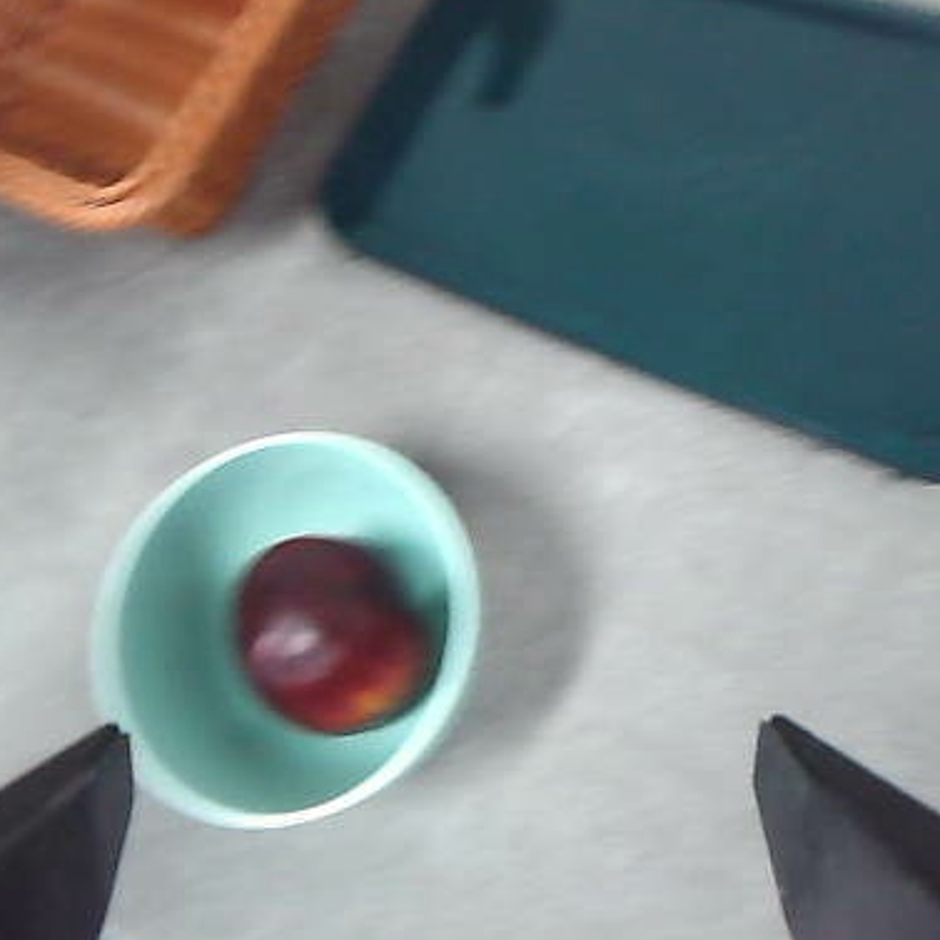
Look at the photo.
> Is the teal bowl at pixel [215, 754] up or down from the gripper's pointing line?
Go down.
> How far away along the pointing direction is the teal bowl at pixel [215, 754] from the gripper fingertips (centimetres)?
Something like 18.3 cm.
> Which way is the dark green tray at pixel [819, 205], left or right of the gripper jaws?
Right, judging by the image.
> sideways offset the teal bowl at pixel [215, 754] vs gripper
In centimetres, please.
I'd say 6.9 cm to the left.
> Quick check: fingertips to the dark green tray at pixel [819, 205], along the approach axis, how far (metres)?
About 0.290 m.
